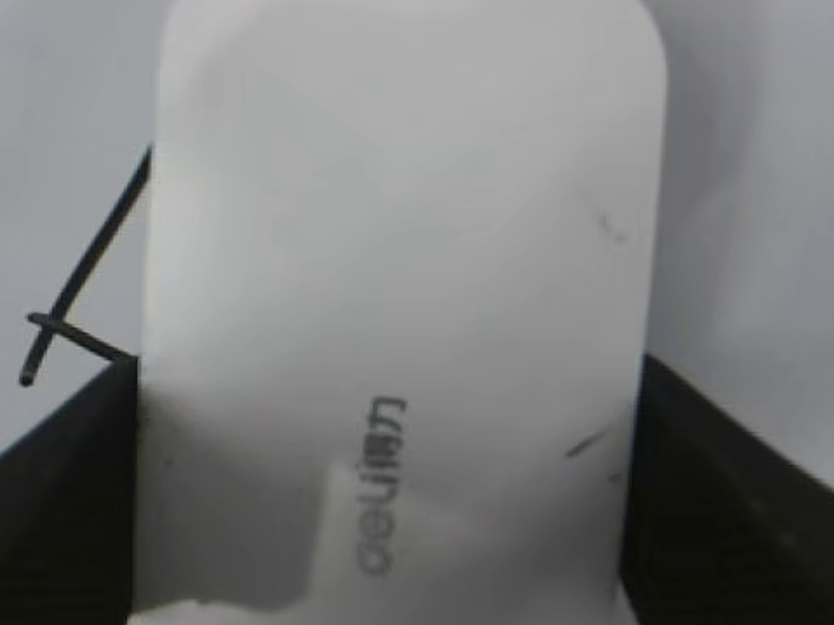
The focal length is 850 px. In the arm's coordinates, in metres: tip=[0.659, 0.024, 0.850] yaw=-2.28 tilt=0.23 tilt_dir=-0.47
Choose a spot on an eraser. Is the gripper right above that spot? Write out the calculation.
Eraser: pixel (401, 284)
Where the gripper would land: (378, 412)
Gap right in the picture ≈ 0.003 m
Gap up in the picture ≈ 0.022 m
Picture right, in the arm's axes = (cos(yaw), sin(yaw)) = (cos(-2.28), sin(-2.28)) = (-0.651, -0.759)
Picture up, in the arm's axes = (-sin(yaw), cos(yaw)) = (0.759, -0.651)
Move = gap right × picture right + gap up × picture up = 0.003 × (-0.651, -0.759) + 0.022 × (0.759, -0.651) = (0.015, -0.017) m
New position = tip + move = (0.659, 0.024) + (0.015, -0.017) = (0.674, 0.007) m
Distance to move = √(0.015² + (-0.017)²) = 0.023 m
Lined up (within 0.02 m)? 0.023 ≥ 0.02, so no
